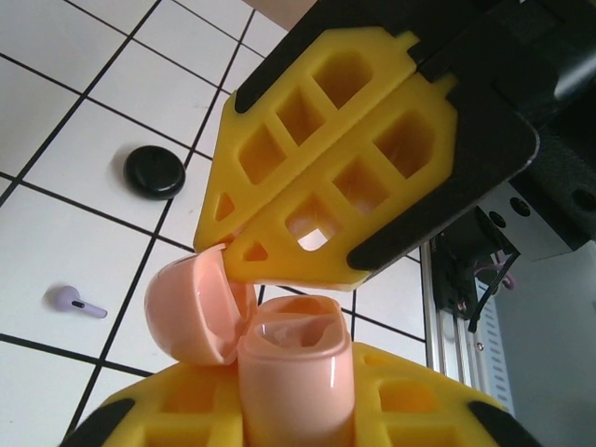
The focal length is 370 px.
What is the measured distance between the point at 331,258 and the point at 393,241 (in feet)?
0.04

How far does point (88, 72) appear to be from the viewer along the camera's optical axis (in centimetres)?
32.8

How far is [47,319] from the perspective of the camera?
231 millimetres

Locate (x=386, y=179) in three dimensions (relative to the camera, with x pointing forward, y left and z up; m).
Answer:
(0.071, -0.017, 0.009)

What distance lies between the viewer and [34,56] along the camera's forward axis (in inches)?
12.11

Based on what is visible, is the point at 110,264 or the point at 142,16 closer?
the point at 110,264

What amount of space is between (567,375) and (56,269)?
635mm

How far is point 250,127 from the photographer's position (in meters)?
0.08

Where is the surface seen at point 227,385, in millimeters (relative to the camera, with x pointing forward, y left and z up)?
(68, 13, -29)

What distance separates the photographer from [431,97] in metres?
0.07

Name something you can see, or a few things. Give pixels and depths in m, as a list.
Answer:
- black round disc case (155, 171): 0.297 m
- lilac earbud (75, 300): 0.237 m

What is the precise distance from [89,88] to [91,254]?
15.9cm

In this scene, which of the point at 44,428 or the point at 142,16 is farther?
the point at 142,16

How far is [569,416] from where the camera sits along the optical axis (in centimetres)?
47.4

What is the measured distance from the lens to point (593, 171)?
0.08 m

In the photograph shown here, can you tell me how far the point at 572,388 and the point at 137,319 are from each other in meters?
0.58

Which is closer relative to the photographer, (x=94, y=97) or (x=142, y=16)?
(x=94, y=97)

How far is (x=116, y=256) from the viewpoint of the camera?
0.27m
